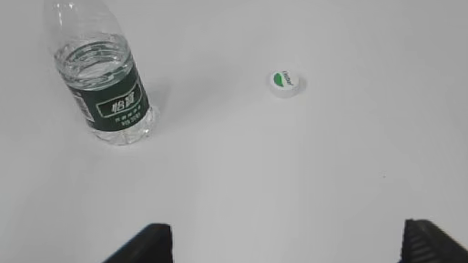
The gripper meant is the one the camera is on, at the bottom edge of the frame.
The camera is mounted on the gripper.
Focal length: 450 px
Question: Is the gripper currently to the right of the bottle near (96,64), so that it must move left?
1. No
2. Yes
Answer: 2. Yes

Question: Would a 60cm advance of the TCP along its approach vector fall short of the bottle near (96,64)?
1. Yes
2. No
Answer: 2. No

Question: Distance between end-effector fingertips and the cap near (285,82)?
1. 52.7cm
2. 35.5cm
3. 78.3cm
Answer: 2. 35.5cm

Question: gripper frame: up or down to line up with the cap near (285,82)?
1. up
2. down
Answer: 2. down

